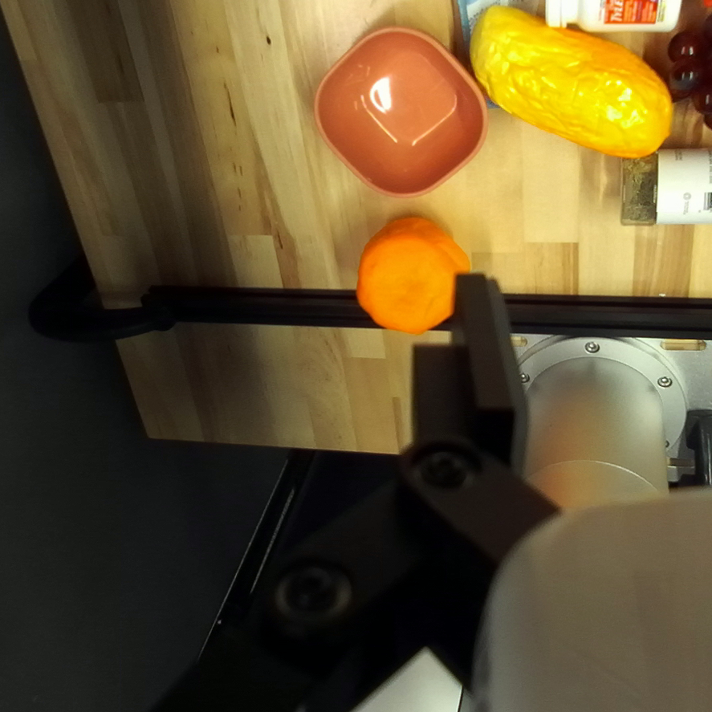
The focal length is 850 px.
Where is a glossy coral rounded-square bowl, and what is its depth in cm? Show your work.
Position in the image: (397, 96)
Opposite edges: (346, 53), (455, 171)
Size in pixels = √((455 - 346)² + (171 - 53)²) = 161 px
Actual size ≈ 9.5 cm
Depth = focal length × actual size / size in pixels = 850 × 9.5 / 161 = 50.2 cm
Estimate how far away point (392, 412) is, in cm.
66.9
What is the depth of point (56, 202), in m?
0.663
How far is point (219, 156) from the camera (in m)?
0.579
